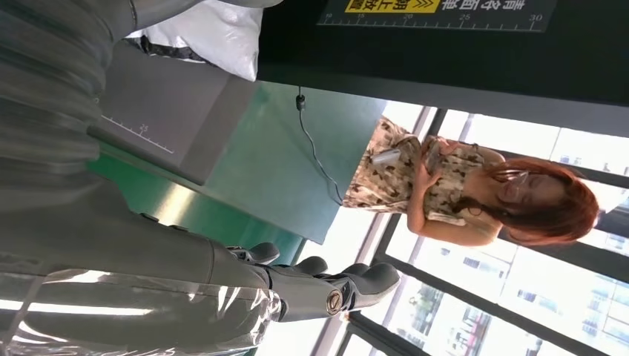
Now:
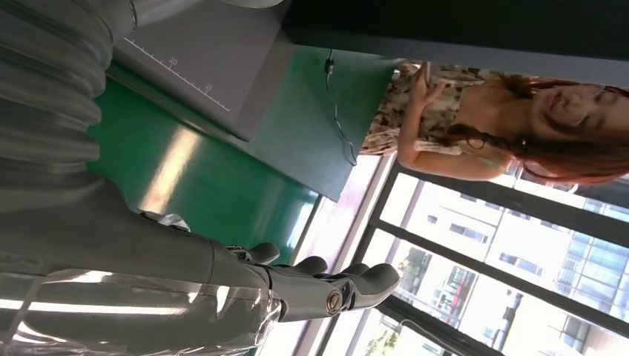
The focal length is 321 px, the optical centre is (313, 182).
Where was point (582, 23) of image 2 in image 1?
[565, 53]
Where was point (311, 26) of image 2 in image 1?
[265, 61]
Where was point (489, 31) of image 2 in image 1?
[456, 64]
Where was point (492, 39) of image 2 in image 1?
[459, 73]
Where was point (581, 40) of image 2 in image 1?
[565, 73]
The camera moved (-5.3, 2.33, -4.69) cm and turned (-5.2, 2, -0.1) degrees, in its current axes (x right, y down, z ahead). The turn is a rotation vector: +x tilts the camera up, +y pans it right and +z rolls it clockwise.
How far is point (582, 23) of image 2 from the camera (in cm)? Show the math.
Match in image 1: (565, 53)
Lens distortion: small
Corrected for the turn = (565, 53) rotated by (5.2, -2, 0.1) degrees = (557, 22)
Shift in x = 557 - 582 = -25 px
Pixels from centre = 557 - 313 = 244 px
Depth = (focal length * move right - pixels from centre * move ahead) / shift = (321 * (-5.3) - 244 * (-4.69)) / (-25) = (-1701.3 - (-1144.36)) / (-25) = -556.94 / (-25) = 22.3 cm
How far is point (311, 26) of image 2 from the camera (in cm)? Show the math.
Match in image 1: (265, 61)
Lens distortion: small
Corrected for the turn = (265, 61) rotated by (5.2, -2, 0.1) degrees = (252, 25)
Shift in x = 252 - 311 = -59 px
Pixels from centre = 252 - 313 = -61 px
Depth = (focal length * move right - pixels from centre * move ahead) / shift = (321 * (-5.3) - (-61) * (-4.69)) / (-59) = (-1701.3 - 286.09) / (-59) = -1987.39 / (-59) = 33.7 cm
